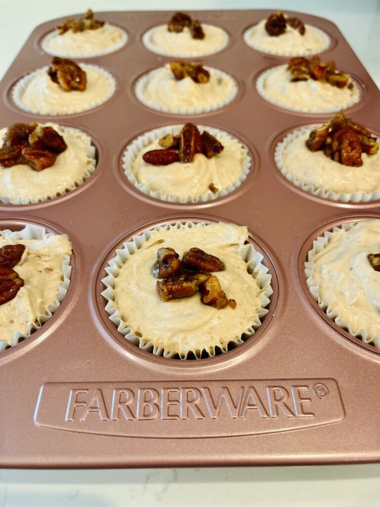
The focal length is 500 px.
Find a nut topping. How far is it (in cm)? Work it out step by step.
Location: (317, 71)
Opposite edges: (288, 64), (352, 83)
Apparent size = √((352 − 288)² + (83 − 64)²) = 67 px
Actual size ≈ 4.2 cm
Distance from the camera = focal length × actual size / apparent size = 500 × 4.2 / 67 = 31.3 cm
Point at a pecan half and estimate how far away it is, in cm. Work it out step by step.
Location: (181, 286)
Opposite edges: (158, 292), (211, 275)
Apparent size = √((211 − 158)² + (292 − 275)²) = 56 px
Actual size ≈ 2.2 cm
Distance from the camera = focal length × actual size / apparent size = 500 × 2.2 / 56 = 19.6 cm
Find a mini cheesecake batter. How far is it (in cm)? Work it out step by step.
Location: (189, 311)
Opposite edges: (116, 308), (253, 277)
Apparent size = √((253 − 116)² + (308 − 277)²) = 140 px
Actual size ≈ 5.7 cm
Distance from the camera = focal length × actual size / apparent size = 500 × 5.7 / 140 = 20.4 cm
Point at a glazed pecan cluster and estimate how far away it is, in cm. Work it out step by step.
Location: (190, 276)
Opposite edges: (155, 262), (235, 301)
Apparent size = √((235 − 155)² + (301 − 262)²) = 89 px
Actual size ≈ 3.6 cm
Distance from the camera = focal length × actual size / apparent size = 500 × 3.6 / 89 = 20.2 cm
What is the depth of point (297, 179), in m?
0.254
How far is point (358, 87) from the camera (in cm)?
31.8
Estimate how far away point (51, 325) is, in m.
0.194
